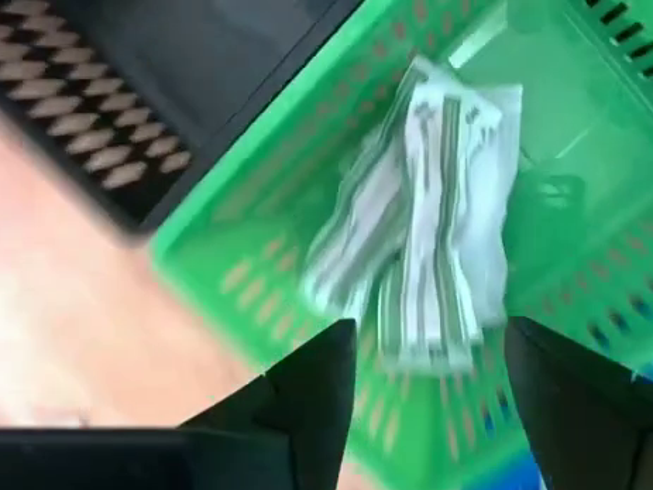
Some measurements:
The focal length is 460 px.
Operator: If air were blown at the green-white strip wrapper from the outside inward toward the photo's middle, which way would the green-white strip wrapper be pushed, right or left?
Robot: left
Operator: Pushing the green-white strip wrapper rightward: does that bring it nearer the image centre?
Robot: no
